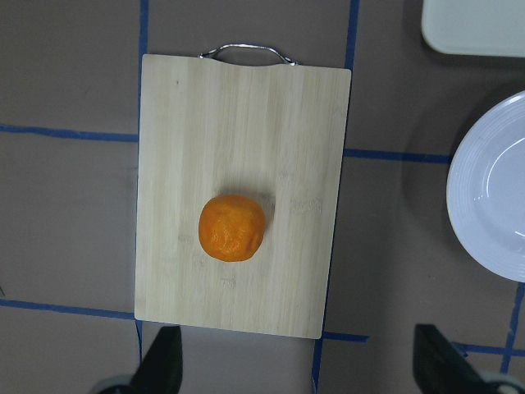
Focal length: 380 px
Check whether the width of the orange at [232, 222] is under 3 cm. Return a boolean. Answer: false
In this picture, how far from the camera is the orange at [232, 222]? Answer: Approximately 37 cm.
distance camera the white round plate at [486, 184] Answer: Estimated at 41 cm.
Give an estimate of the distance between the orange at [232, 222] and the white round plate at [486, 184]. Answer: I'd say 27 cm.
